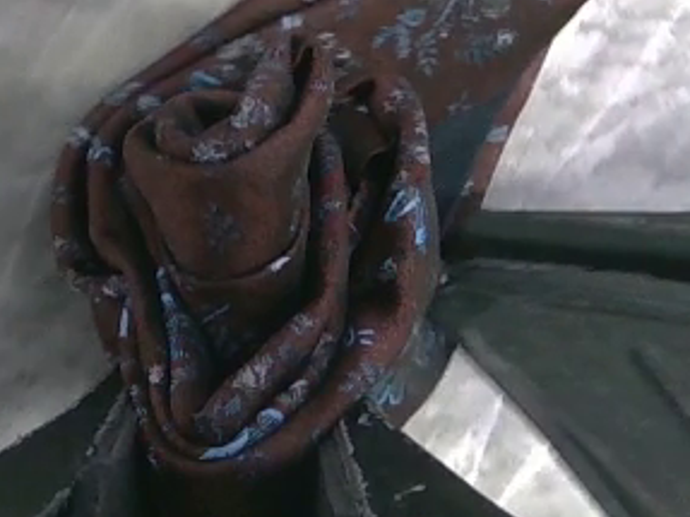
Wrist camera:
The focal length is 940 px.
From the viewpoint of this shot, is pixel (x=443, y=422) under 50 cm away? yes
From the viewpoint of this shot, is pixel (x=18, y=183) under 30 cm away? yes
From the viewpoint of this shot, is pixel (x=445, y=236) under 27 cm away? yes
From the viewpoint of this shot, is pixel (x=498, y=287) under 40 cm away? yes
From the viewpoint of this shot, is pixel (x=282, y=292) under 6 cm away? no
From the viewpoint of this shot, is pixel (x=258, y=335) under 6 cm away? no
